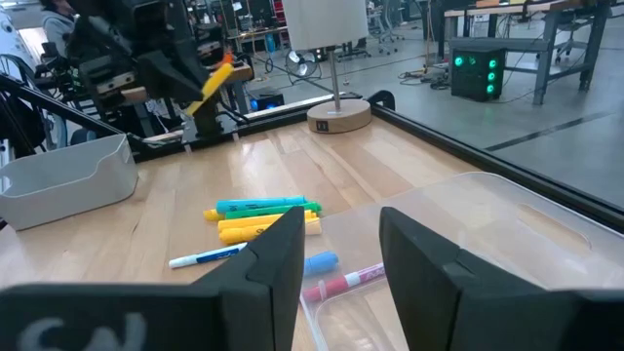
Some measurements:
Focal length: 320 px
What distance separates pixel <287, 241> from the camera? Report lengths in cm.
Roughly 7.9 cm from the viewpoint.
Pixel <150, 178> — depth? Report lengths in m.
Estimated at 0.619 m.
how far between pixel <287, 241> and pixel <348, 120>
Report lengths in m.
My estimate is 0.602 m.
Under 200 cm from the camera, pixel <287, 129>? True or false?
True
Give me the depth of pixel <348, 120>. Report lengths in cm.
Its depth is about 66.1 cm.
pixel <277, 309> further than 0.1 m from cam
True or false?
False
